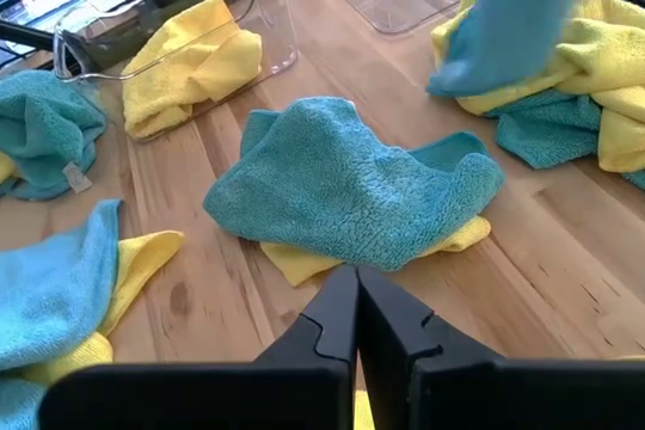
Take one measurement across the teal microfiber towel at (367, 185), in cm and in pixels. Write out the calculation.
True span: about 20.0 cm
Endpoints: (241, 156), (479, 211)
Span in the image = sqrt((479 - 241)^2 + (211 - 156)^2) = 244 px
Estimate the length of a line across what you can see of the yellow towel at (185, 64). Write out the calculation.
True span: about 17.6 cm
Endpoints: (123, 101), (244, 30)
Span in the image = sqrt((244 - 123)^2 + (101 - 30)^2) = 140 px
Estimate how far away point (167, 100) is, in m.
0.44
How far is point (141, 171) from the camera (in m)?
0.44
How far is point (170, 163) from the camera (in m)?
0.43
